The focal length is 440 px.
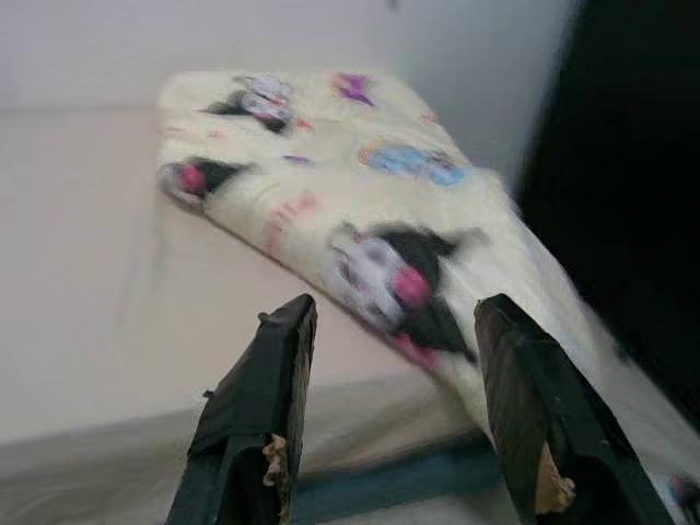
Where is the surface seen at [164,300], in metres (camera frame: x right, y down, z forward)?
(-0.258, 0.062, 0.624)

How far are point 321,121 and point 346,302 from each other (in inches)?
20.03

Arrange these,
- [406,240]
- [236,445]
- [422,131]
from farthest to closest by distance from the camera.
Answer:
[422,131]
[406,240]
[236,445]

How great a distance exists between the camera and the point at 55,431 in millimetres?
497

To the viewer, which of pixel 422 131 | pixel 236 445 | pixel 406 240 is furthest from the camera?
pixel 422 131

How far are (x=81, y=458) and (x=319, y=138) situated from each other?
66.0 centimetres

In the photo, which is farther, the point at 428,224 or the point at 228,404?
the point at 428,224

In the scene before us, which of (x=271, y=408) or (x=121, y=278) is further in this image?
(x=121, y=278)

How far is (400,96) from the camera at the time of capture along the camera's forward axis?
1.048 metres

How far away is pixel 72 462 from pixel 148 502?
0.126 metres

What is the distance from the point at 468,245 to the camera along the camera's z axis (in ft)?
1.830

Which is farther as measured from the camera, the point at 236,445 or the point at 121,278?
the point at 121,278

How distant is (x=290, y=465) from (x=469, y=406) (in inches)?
19.04

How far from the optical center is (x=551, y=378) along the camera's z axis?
0.243ft

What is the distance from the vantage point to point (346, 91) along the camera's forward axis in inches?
41.24

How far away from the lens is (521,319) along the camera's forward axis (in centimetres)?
9.0

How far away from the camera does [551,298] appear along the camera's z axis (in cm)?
51.8

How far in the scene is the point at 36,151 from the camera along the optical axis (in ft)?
2.976

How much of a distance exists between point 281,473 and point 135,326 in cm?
59.1

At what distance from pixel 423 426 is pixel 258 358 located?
0.579 meters

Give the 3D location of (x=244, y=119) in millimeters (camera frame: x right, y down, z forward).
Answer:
(-217, -283, 926)

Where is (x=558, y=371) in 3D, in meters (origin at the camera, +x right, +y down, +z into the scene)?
(0.036, 0.020, 0.076)

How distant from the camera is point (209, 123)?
0.903 metres
